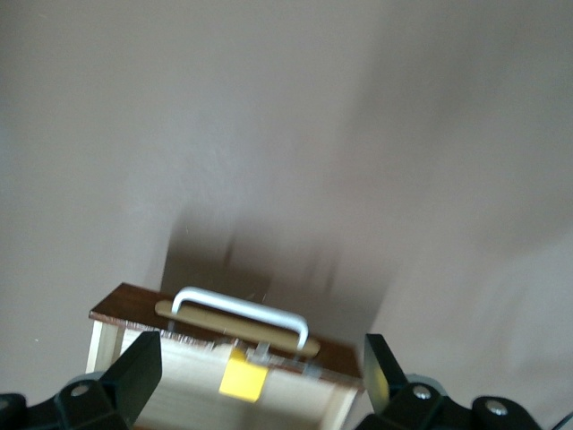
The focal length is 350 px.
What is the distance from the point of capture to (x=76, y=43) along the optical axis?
1.533 ft

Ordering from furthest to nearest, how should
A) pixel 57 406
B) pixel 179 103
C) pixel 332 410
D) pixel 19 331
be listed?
pixel 19 331 > pixel 179 103 > pixel 332 410 > pixel 57 406

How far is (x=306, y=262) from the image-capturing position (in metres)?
0.551

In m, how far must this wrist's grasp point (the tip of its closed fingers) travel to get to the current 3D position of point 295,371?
0.242

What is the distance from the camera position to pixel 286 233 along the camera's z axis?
53.8cm

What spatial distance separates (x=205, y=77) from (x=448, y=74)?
32.9 centimetres

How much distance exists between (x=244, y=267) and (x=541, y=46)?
51.4 cm

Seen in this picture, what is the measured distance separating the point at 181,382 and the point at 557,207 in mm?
599

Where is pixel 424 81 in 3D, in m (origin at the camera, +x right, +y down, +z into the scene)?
(0.184, -0.182, 0.466)

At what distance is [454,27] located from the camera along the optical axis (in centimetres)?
44.5

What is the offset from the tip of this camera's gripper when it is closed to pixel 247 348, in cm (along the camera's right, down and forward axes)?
(-3.6, 8.8, 22.5)

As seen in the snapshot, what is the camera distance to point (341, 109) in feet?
1.578

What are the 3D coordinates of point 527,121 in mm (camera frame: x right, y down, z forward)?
(332, -132, 476)

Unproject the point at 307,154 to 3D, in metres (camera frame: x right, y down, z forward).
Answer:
(0.027, -0.089, 0.501)

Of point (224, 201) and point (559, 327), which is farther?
point (559, 327)

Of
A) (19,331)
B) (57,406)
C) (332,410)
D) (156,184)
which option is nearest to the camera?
(57,406)

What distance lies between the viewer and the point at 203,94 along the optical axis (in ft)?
1.579

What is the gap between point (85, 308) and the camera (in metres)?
0.589

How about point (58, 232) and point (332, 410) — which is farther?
point (58, 232)

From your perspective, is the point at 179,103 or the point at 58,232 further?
the point at 58,232

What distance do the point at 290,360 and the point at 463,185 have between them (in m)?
0.349

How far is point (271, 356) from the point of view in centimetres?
38.3

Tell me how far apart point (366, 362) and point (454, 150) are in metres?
0.433

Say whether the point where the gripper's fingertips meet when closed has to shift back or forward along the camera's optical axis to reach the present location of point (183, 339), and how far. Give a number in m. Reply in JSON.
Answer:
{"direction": "forward", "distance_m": 0.211}

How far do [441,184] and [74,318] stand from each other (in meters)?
0.644

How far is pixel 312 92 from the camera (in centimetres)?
47.5

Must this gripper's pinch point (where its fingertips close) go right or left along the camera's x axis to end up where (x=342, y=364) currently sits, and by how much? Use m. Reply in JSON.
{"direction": "right", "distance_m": 0.073}
